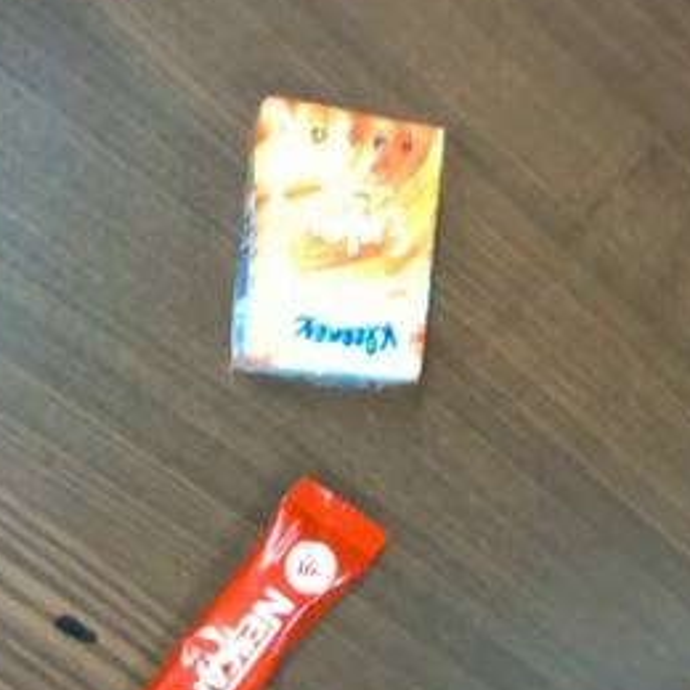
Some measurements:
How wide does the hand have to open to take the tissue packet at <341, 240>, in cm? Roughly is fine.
About 5cm.

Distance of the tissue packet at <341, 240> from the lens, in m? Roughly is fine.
About 0.24m.

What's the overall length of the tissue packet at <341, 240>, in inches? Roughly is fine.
About 3in.

